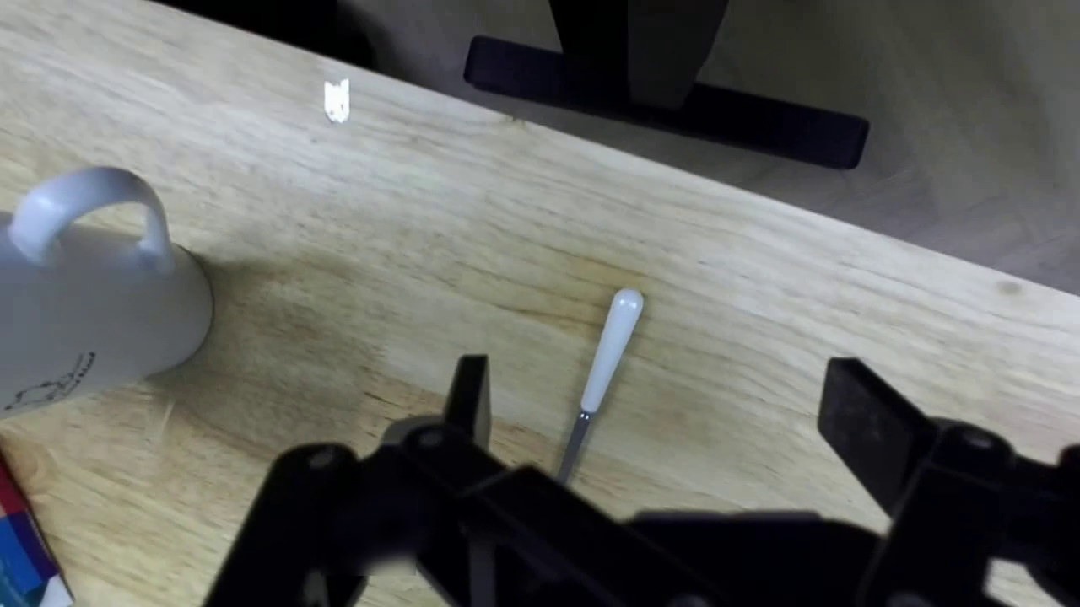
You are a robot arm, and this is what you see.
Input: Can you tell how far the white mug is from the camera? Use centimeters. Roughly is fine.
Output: 23cm
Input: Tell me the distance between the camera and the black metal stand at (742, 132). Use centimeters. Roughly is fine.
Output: 93cm
